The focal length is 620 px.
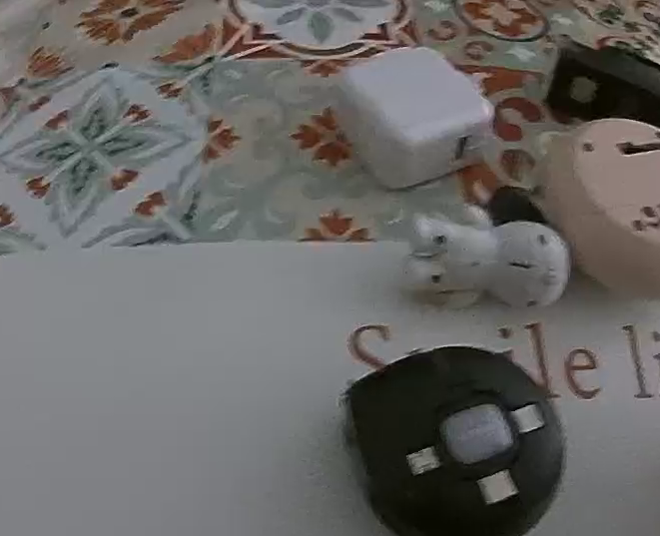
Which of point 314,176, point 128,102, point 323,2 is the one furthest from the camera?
point 323,2

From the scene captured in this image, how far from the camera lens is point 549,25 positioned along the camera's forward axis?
0.290 meters

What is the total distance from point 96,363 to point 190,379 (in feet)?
0.100

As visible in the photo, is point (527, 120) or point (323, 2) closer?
point (527, 120)

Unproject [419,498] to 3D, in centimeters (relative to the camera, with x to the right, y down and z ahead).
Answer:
(2.2, 5.3, 13.5)

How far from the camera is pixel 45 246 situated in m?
0.200

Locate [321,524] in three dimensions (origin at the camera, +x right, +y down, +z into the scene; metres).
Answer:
(-0.001, 0.068, 0.153)

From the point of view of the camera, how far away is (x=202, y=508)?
15.4 cm

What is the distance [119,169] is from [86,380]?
8.6 centimetres

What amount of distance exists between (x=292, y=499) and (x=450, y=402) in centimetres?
5.1

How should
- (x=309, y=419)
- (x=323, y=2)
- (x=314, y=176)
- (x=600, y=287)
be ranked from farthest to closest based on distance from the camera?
(x=323, y=2) → (x=314, y=176) → (x=600, y=287) → (x=309, y=419)

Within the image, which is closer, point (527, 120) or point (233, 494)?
point (233, 494)

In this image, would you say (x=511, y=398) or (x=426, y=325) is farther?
(x=426, y=325)

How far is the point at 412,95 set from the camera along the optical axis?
0.205 m

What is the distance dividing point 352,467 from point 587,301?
0.099 metres

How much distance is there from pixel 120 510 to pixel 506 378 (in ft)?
0.361

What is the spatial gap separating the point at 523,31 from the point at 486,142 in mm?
93

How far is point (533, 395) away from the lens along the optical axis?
0.493ft

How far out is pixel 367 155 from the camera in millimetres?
212

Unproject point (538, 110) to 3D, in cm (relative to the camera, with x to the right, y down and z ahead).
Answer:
(9.0, -7.0, 24.9)

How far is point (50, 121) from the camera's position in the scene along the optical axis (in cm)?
23.6

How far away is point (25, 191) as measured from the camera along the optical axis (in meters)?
0.214

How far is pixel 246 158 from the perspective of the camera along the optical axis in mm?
224
